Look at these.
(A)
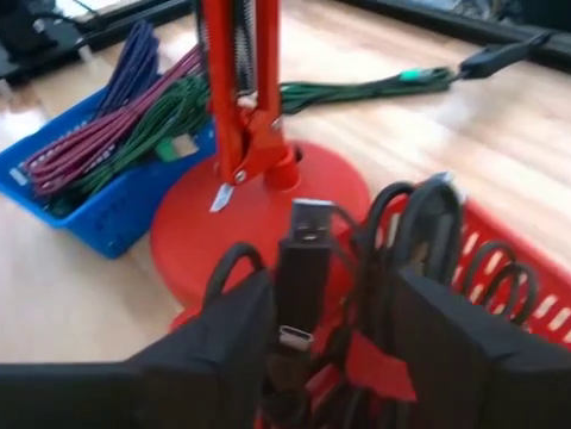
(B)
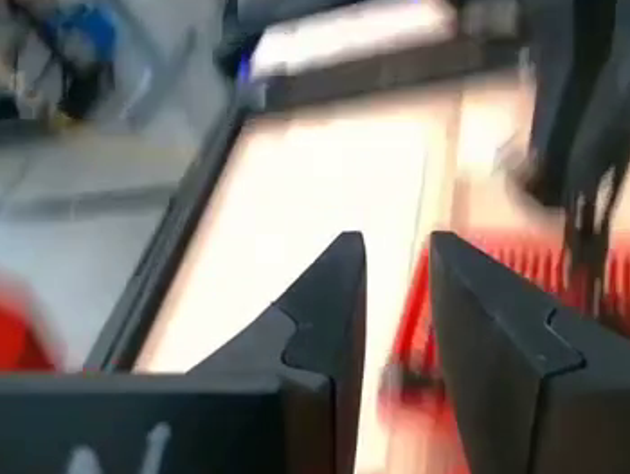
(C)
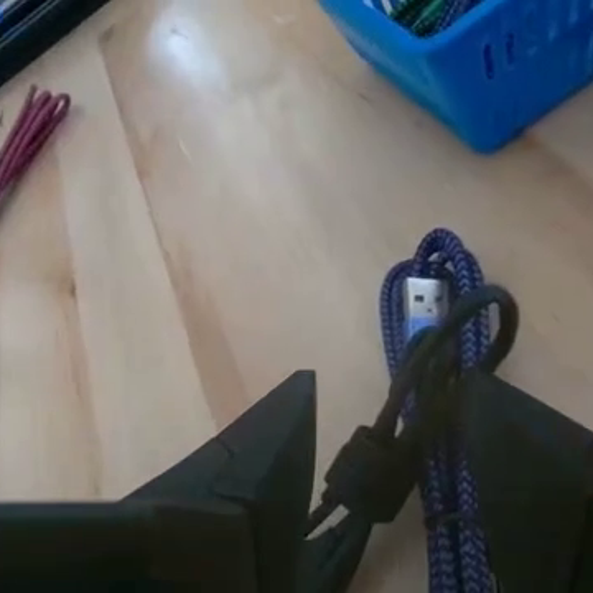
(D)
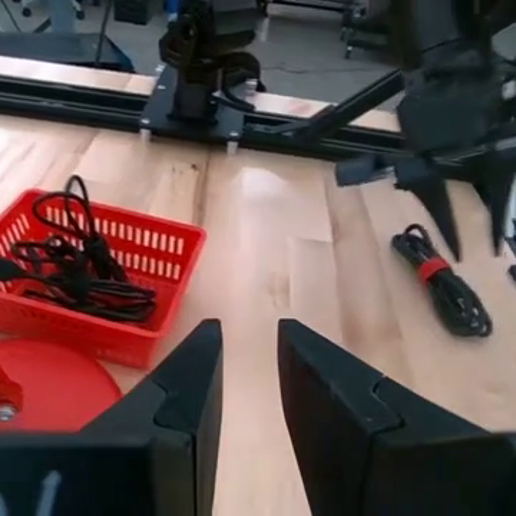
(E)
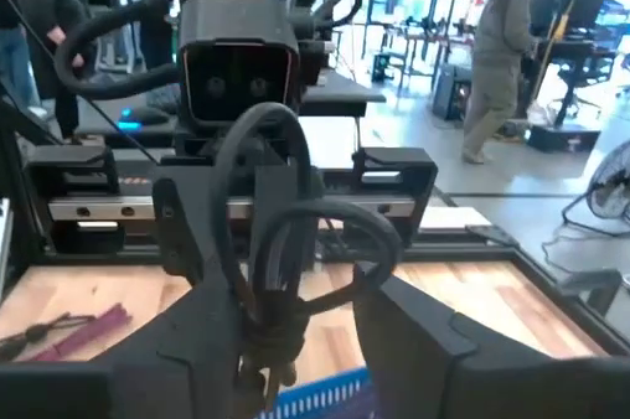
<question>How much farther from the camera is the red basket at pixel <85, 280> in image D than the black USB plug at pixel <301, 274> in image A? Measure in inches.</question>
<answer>7.7 inches.</answer>
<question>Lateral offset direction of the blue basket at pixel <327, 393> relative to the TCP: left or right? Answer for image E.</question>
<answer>Right.</answer>
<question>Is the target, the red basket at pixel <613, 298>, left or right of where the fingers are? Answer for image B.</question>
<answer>Right.</answer>
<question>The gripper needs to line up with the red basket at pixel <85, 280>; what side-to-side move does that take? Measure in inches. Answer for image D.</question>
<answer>Left: 3.8 inches.</answer>
